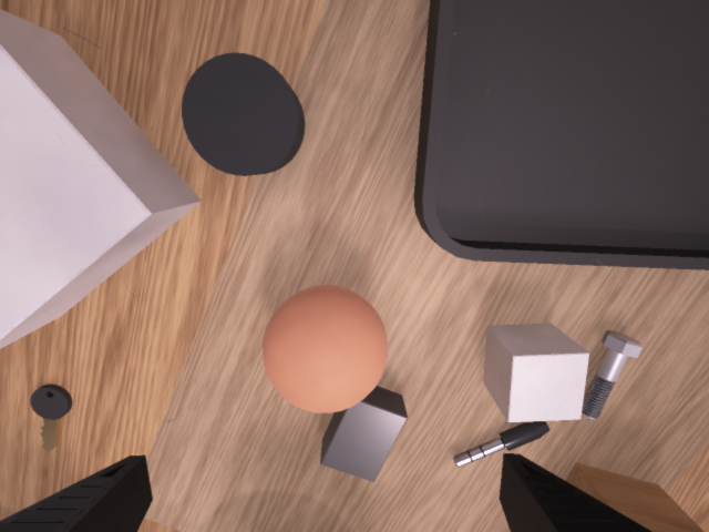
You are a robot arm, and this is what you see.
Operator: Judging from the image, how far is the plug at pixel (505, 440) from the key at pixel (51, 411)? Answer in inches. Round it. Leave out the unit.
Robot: 10
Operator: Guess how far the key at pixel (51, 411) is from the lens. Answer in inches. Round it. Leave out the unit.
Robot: 8
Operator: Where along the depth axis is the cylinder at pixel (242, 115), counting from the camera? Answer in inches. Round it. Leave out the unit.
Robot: 6
